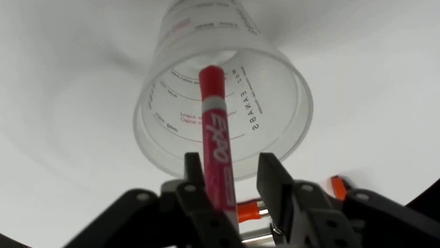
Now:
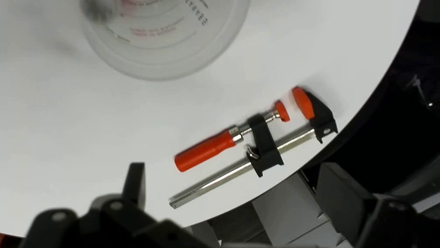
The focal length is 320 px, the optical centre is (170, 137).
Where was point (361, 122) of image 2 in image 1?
hidden
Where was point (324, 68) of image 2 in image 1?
[372, 164]
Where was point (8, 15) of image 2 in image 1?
[72, 63]
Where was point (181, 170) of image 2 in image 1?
hidden
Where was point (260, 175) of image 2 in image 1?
out of view
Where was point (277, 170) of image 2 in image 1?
hidden
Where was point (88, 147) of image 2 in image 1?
[116, 186]
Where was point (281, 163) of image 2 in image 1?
hidden
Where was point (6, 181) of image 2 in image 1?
[33, 198]
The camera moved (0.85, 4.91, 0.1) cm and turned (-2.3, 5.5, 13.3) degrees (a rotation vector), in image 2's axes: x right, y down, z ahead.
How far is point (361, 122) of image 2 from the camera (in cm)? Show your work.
Same point in image 1: hidden, so can't triangulate
Depth ~ 92.6 cm
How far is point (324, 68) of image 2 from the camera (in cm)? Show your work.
Same point in image 1: (372, 164)
Lens distortion: small
Corrected for the turn = (372, 164) rotated by (2.3, -5.5, -13.3) degrees = (331, 109)
Disparity in y = 109 - 68 = 41 px
Pixels from centre = 109 - 137 = -28 px
Depth = (focal length * move down - pixels from centre * move ahead) / disparity = (320 * 4.91 - (-28) * 0.1) / 41 = (1571.2 - (-2.8)) / 41 = 1574 / 41 = 38.4 cm
